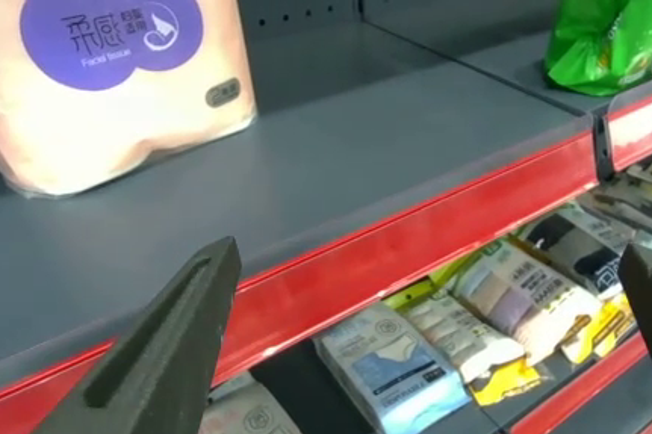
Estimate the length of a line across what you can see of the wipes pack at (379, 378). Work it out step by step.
Actual size: about 12.6 cm
Opposite edges: (353, 398), (427, 343)
Apparent size = sqrt((427 - 353)^2 + (398 - 343)^2) = 92 px
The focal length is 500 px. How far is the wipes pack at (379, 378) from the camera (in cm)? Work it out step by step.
Depth = focal length * actual size / apparent size = 500 * 12.6 / 92 = 68.5 cm
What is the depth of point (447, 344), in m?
0.696
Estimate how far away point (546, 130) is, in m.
0.331
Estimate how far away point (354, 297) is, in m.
0.278
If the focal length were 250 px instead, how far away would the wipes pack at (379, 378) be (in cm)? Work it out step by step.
Depth = focal length * actual size / apparent size = 250 * 12.6 / 92 = 34.2 cm
